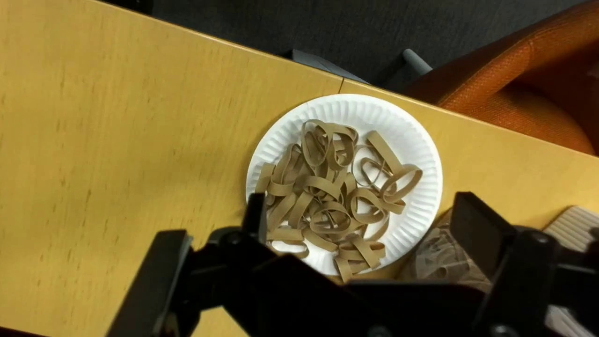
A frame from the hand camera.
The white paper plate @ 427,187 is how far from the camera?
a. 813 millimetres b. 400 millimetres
b. 400 millimetres

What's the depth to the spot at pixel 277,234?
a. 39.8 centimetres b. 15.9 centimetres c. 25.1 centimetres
a. 39.8 centimetres

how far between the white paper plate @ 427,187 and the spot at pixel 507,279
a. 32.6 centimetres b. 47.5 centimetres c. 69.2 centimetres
a. 32.6 centimetres

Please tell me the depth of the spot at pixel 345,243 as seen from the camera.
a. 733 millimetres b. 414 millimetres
b. 414 millimetres

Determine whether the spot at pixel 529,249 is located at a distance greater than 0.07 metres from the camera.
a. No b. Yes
b. Yes

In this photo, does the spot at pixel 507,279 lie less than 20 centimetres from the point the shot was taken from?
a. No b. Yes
b. Yes

